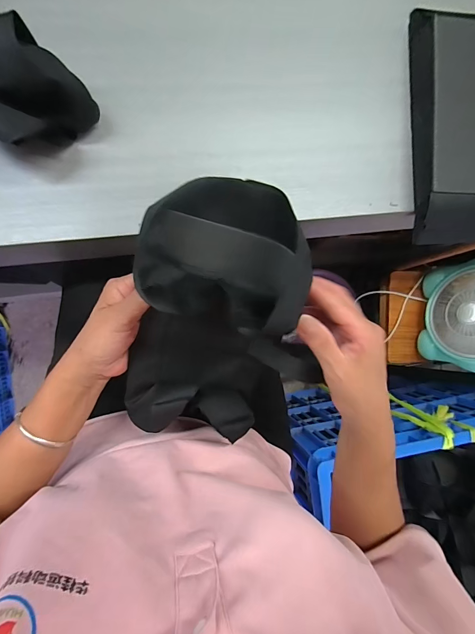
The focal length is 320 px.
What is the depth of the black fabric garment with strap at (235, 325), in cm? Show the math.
Endpoints: (228, 177), (228, 441)
Actual size ≈ 25.0 cm
Apparent size = 441 - 177 = 264 px
Distance from the camera = focal length · actual size / apparent size = 320 · 25.0 / 264 = 30.3 cm
